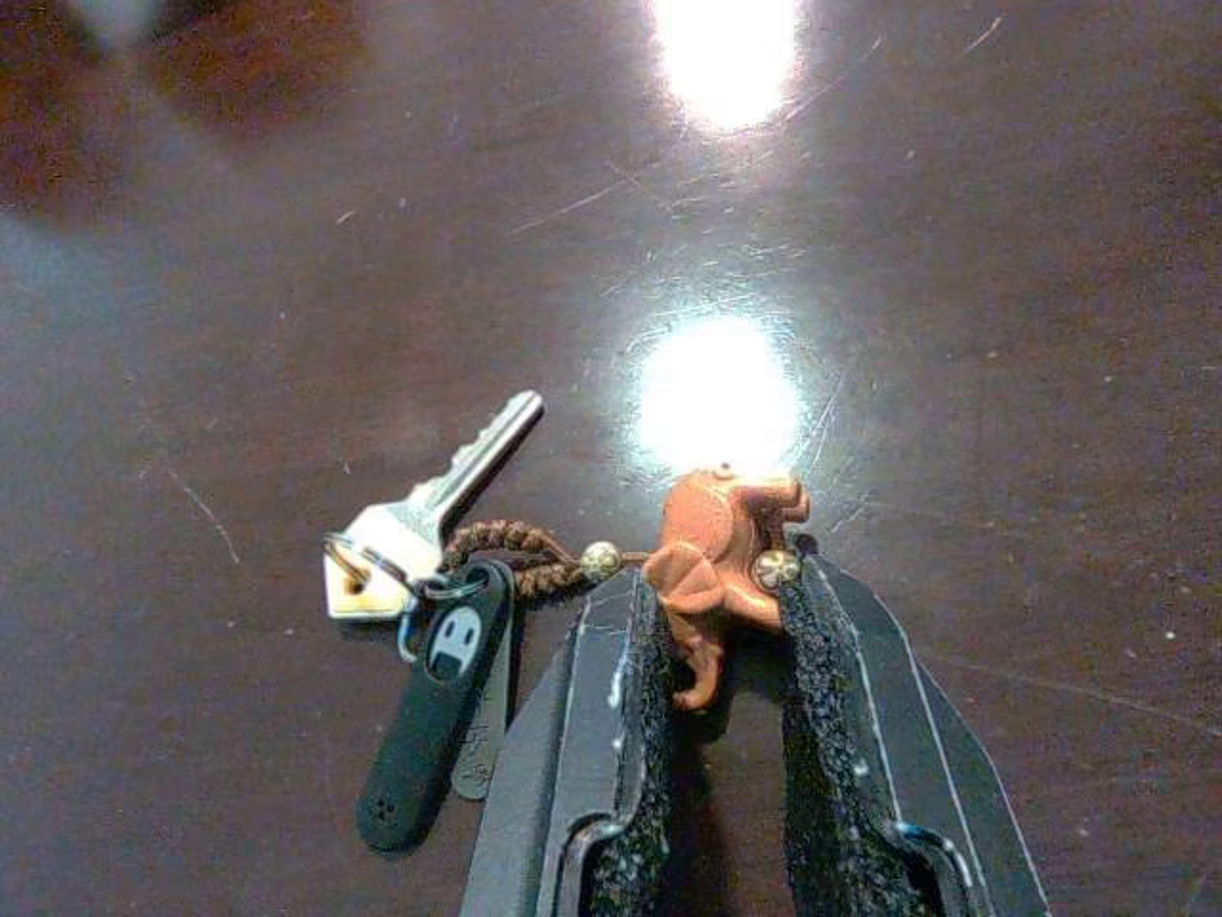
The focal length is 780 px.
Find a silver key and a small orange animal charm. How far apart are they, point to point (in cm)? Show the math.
Silver key: pixel (396, 533), depth ≈ 12.5 cm
Small orange animal charm: pixel (722, 516), depth ≈ 10.2 cm
Gap in the image plane ≈ 5.0 cm
Depth gap = 12.5 - 10.2 = 2.3 cm
Distance = √(gap in the image plane² + depth gap²) = √(5.0² + 2.3²) = 5.5 cm
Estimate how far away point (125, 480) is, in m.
0.149
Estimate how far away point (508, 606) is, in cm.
12.7
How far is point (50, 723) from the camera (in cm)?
13.1
